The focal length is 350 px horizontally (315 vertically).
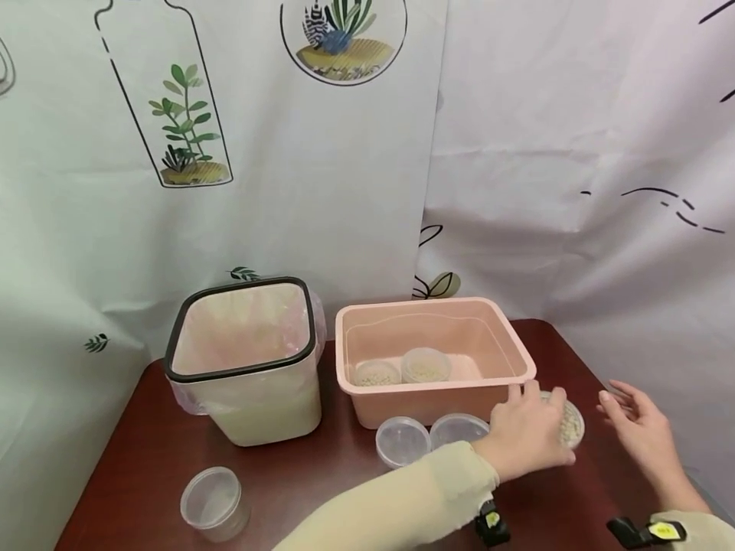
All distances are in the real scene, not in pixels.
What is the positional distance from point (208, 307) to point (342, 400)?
1.109 ft

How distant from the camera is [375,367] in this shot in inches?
27.64

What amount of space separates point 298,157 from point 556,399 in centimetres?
53.3

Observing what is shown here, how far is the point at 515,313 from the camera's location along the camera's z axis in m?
0.885

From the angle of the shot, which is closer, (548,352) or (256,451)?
(256,451)

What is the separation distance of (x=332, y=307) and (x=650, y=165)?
2.001 feet

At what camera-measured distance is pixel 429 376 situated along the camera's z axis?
2.149 feet

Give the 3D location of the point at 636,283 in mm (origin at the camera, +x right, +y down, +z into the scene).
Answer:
(457, 15, 632)

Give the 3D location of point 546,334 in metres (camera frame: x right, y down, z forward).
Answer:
(0.425, 0.156, 0.870)

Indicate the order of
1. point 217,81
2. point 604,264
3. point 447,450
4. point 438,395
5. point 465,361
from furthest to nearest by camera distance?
point 465,361, point 604,264, point 438,395, point 217,81, point 447,450

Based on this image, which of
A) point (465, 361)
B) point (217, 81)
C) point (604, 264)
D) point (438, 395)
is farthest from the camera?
point (465, 361)

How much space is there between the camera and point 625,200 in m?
0.589

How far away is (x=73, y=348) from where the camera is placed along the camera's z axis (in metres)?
0.561

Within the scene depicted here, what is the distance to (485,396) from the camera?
0.593m

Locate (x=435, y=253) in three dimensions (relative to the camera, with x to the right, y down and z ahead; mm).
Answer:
(144, -53, 767)

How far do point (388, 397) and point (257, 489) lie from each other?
295mm

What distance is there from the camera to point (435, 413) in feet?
2.028

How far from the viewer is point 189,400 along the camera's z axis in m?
0.489

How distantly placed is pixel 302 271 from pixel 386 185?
0.833 ft

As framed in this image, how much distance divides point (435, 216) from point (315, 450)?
0.546m

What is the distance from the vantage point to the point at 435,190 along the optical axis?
2.128 feet

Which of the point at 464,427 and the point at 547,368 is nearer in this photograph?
the point at 464,427
